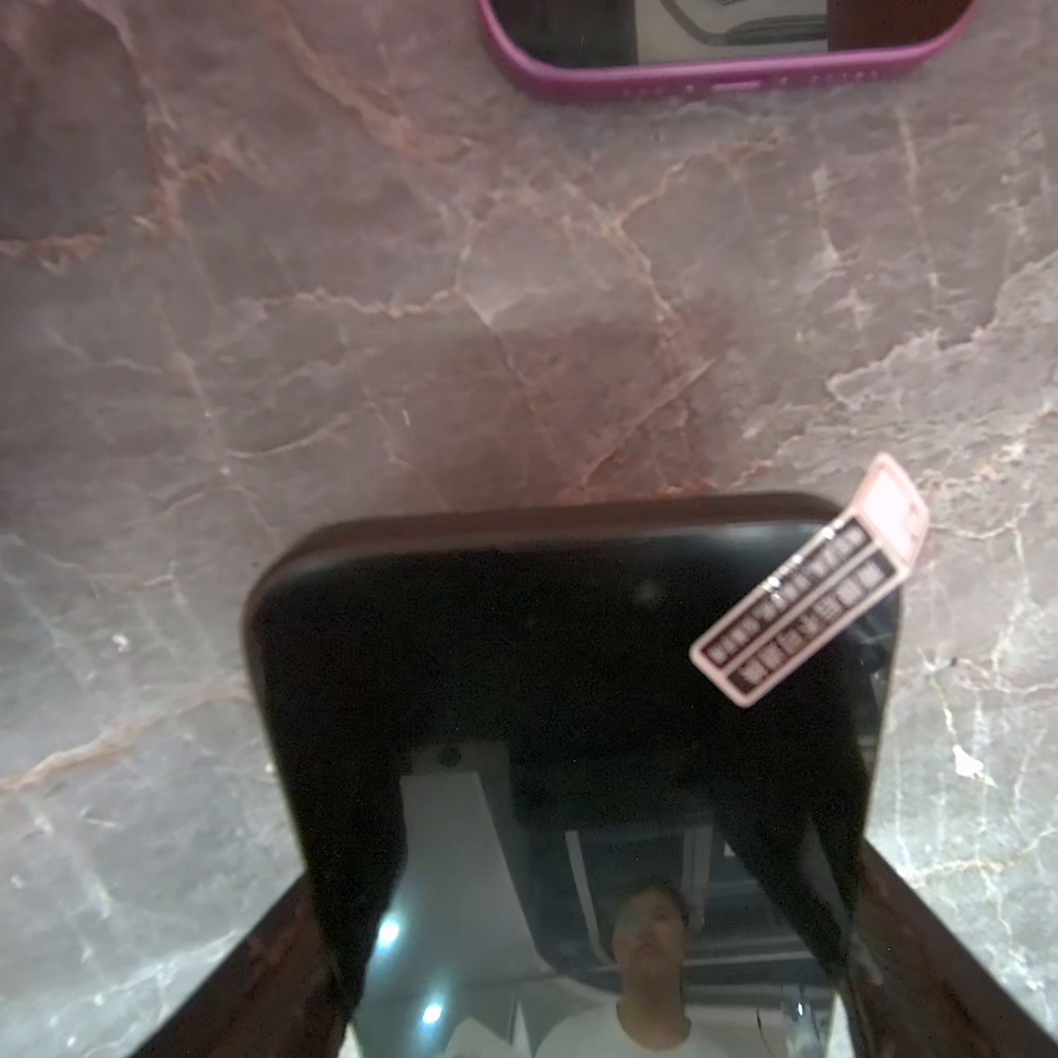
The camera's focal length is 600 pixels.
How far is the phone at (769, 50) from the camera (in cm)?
8.5
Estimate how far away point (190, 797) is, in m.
0.097
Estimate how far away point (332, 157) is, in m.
0.083
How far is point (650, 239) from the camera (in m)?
0.090
